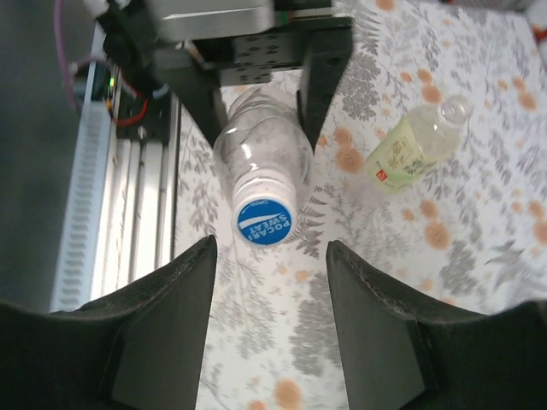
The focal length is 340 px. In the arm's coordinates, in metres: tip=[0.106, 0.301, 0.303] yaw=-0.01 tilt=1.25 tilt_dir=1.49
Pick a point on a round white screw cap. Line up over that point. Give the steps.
Round white screw cap: at (265, 220)
Going straight down, the gripper lands at: (269, 249)
Offset right in the image ≈ -0.004 m
Offset up in the image ≈ 0.011 m
Image right, in the arm's axes = (cos(yaw), sin(yaw)) = (cos(-0.01), sin(-0.01)) = (1.000, -0.010)
Image up, in the arm's axes = (-sin(yaw), cos(yaw)) = (0.010, 1.000)
Move = offset right × image right + offset up × image up = -0.004 × (1.000, -0.010) + 0.011 × (0.010, 1.000) = (-0.004, 0.011) m
New position = tip + move = (0.106, 0.301) + (-0.004, 0.011) = (0.102, 0.312) m
Length of the move = √((-0.004)² + 0.011²) = 0.012 m
Lined up before moving (within 0.02 m)? 0.012 < 0.02, so yes
